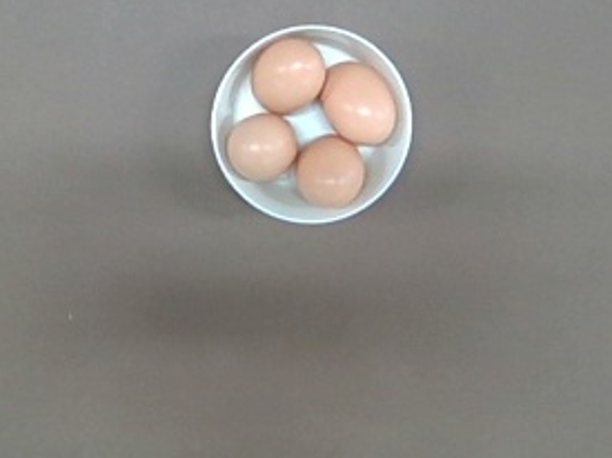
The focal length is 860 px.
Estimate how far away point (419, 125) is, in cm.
56.5
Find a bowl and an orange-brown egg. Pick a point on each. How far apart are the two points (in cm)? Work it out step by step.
Bowl: at (341, 45), depth ~ 54.2 cm
Orange-brown egg: at (330, 174), depth ~ 52.1 cm
Gap in the image plane ~ 8.2 cm
Depth gap = 54.2 - 52.1 = 2.1 cm
Total distance = sqrt(gap in the image plane**2 + depth gap**2) = sqrt(8.2**2 + 2.1**2) = 8.5 cm
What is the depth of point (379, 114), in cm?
51.8
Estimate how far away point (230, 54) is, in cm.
55.8
